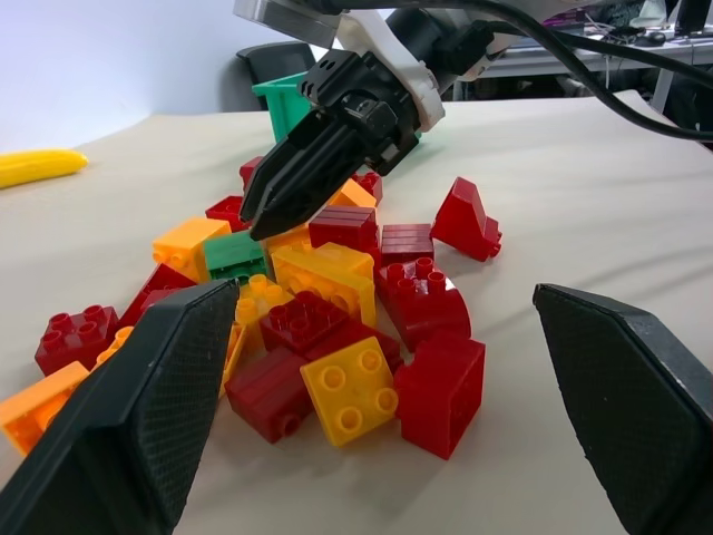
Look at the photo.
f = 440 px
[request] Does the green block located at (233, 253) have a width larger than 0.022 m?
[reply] yes
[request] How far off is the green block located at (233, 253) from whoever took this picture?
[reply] roughly 26 cm
